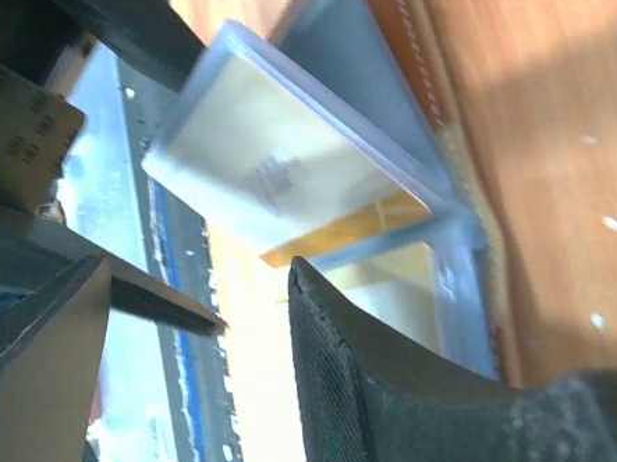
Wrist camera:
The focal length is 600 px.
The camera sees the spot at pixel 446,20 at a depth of 0.13 meters.
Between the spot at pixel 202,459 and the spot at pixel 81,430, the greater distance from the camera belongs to the spot at pixel 202,459.
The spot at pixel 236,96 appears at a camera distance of 0.13 meters.
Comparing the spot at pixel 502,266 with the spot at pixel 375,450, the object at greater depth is the spot at pixel 502,266.
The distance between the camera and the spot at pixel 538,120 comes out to 0.12 meters.
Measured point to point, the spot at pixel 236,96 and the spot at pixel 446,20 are 0.05 meters apart.
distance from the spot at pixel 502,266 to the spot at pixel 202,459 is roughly 0.27 meters
